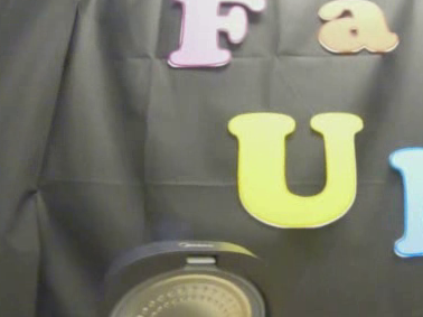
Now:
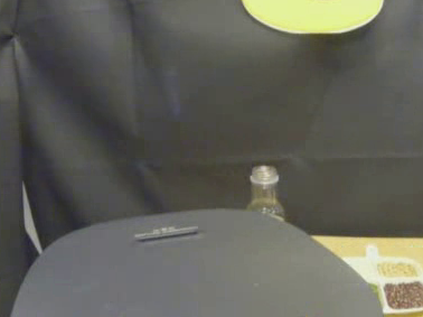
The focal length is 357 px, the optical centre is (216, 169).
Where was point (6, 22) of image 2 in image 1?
[33, 176]
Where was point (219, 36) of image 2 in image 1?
[219, 224]
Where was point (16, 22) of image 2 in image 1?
[41, 177]
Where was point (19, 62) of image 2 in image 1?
[41, 217]
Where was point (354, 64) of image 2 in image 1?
[328, 248]
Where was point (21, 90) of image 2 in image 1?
[42, 243]
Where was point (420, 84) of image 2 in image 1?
[380, 263]
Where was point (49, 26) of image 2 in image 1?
[71, 187]
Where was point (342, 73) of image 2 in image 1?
[317, 256]
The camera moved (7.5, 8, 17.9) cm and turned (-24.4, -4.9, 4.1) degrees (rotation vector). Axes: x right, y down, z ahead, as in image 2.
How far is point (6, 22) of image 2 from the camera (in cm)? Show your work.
Match in image 1: (33, 176)
Lens distortion: too large to triangulate
Depth by eye ~ 72.7 cm
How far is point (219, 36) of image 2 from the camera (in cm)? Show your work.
Match in image 1: (219, 224)
Lens distortion: too large to triangulate
Depth by eye ~ 69.2 cm
